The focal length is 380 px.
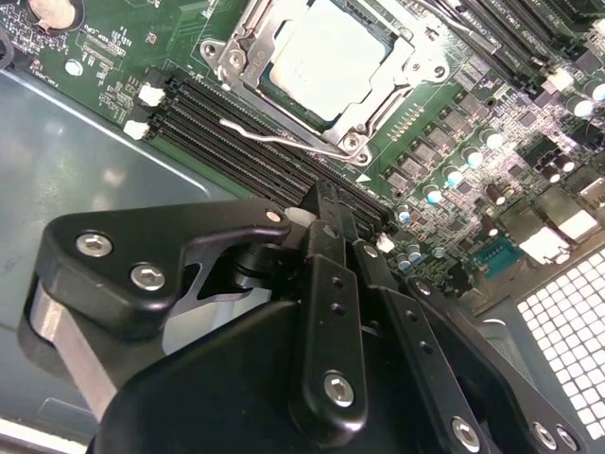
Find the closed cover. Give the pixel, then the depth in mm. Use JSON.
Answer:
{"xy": [258, 62], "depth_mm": 172}

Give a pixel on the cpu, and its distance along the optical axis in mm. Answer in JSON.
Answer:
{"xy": [326, 57], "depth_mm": 169}

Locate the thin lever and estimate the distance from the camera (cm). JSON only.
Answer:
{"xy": [285, 141], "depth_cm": 19.8}

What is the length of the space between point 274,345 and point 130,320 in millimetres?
27

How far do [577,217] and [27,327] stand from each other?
0.747 ft

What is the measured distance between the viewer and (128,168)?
20.0cm

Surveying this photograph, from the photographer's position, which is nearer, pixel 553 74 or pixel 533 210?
pixel 553 74

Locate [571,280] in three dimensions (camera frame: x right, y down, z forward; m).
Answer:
(0.141, 0.029, 0.193)

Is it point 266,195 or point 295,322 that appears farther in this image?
point 266,195

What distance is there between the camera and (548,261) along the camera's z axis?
0.203m

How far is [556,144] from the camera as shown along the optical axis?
0.184 m

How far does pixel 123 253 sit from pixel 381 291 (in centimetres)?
6.3

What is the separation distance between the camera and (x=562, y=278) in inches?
7.76

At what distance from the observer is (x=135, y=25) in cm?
17.1

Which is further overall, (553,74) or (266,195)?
(266,195)

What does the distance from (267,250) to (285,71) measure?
0.335ft

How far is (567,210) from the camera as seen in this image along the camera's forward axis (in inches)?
7.58

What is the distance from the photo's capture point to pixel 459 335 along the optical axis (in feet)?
0.331

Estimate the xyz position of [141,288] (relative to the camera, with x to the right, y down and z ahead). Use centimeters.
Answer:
(-2.8, 1.1, 6.7)

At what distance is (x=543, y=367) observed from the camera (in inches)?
7.23
